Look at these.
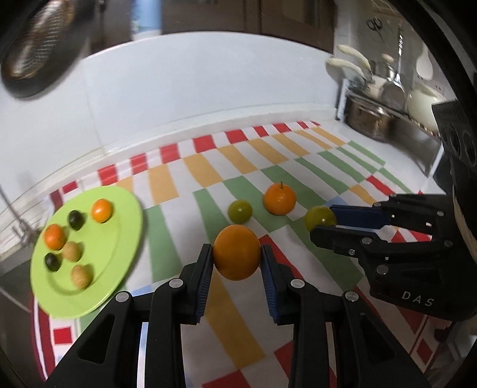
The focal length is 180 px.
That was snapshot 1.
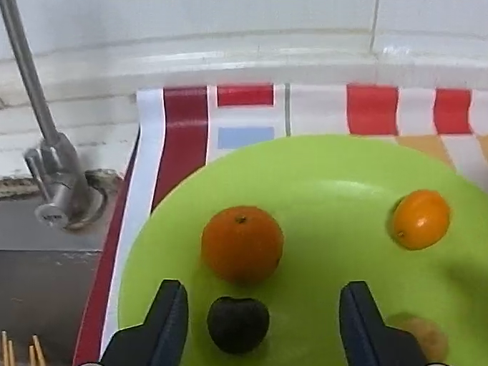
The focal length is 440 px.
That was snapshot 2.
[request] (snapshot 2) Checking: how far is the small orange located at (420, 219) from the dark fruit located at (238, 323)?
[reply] Roughly 111 millimetres in a straight line.
